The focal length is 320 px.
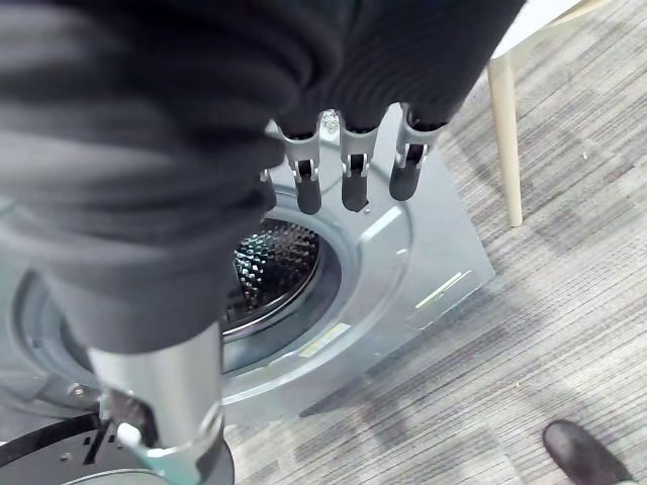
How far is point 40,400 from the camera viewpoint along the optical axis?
0.340 meters

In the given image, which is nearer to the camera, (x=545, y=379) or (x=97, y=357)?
(x=97, y=357)

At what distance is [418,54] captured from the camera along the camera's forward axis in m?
0.069

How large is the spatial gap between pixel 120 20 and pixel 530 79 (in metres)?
0.838

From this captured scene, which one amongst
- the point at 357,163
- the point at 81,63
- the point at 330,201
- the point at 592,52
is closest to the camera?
the point at 81,63

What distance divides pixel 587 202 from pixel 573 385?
0.296m

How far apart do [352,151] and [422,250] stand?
0.922 ft

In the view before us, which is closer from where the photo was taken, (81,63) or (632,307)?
(81,63)

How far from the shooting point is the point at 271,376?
1.663 feet

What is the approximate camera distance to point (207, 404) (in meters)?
0.078

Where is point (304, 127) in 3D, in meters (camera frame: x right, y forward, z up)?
(-0.001, 0.112, 0.046)

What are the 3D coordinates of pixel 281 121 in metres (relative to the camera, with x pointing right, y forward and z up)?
(-0.009, 0.102, 0.044)

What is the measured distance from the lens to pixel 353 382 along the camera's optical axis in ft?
2.182

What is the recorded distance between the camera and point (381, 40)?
64 millimetres

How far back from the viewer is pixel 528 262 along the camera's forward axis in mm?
552

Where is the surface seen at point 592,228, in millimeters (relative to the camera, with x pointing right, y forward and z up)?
(461, 518, 48)

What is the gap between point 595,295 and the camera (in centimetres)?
49.2

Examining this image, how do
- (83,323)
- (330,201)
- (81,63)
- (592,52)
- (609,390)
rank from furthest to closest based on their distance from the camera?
1. (592,52)
2. (609,390)
3. (330,201)
4. (83,323)
5. (81,63)

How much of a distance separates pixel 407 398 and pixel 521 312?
24.9 cm

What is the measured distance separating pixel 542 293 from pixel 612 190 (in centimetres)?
20.2

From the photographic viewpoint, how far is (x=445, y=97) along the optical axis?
0.086m

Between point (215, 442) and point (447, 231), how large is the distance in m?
0.370

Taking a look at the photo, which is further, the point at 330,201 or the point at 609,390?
the point at 609,390
